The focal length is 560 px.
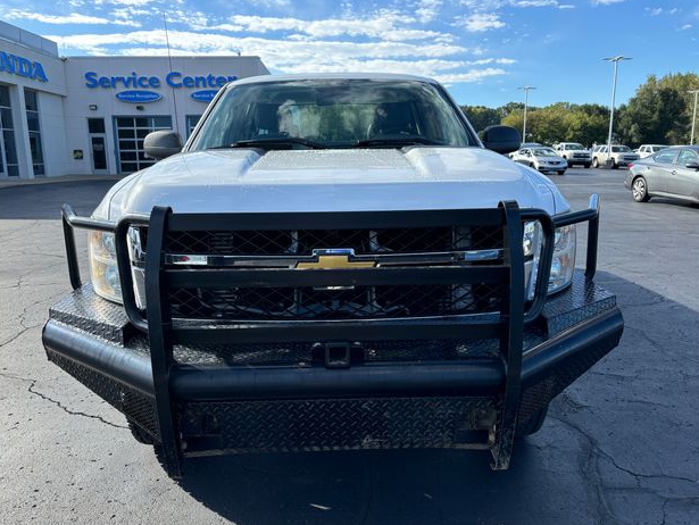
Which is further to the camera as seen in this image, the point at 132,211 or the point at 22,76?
the point at 22,76

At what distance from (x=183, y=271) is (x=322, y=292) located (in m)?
0.51

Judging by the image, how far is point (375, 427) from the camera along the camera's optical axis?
1.99m

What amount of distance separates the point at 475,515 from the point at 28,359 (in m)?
3.45

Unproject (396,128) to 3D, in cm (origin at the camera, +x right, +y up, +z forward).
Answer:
(29, 84, 353)

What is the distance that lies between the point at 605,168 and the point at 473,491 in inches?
1699

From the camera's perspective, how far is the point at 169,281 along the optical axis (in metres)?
1.88

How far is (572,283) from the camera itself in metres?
2.62

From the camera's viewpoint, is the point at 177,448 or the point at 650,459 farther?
the point at 650,459

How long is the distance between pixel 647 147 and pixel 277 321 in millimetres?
50264

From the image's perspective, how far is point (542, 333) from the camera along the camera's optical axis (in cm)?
209

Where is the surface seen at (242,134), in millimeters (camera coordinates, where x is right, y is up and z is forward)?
(-663, 794, 3468)

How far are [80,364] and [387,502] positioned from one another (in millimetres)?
1444

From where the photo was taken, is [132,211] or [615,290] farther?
[615,290]

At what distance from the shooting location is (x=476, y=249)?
2038 mm

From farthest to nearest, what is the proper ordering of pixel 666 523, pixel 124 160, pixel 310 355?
pixel 124 160 → pixel 666 523 → pixel 310 355

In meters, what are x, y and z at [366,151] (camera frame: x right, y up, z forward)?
(0.09, 0.57, 2.86)

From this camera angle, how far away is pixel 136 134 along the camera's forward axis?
1249 inches

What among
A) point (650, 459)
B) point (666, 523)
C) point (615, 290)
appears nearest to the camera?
point (666, 523)

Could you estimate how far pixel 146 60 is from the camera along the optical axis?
98.3 feet

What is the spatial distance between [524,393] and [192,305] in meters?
1.25

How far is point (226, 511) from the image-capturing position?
8.07 feet

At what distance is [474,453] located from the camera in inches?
115
